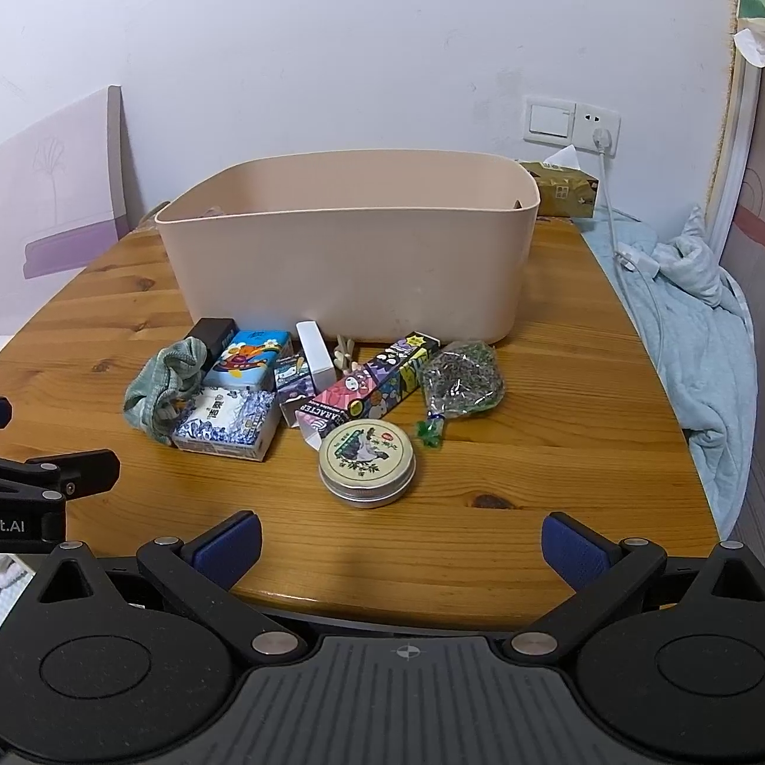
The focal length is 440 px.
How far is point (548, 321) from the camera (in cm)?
37.3
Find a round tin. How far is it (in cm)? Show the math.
Position in the image: (367, 458)
Endpoints: (319, 464), (415, 464)
Size in pixels = 415 - 319 = 96 px
Physical size ≈ 5.2 cm
Distance from the camera = focal length × physical size / size in pixels = 440 × 5.2 / 96 = 23.8 cm
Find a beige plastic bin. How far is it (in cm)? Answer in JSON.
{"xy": [383, 245], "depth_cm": 26.9}
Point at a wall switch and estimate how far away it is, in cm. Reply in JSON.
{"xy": [550, 117], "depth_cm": 60.2}
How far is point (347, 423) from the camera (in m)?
0.258
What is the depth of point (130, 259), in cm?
51.8
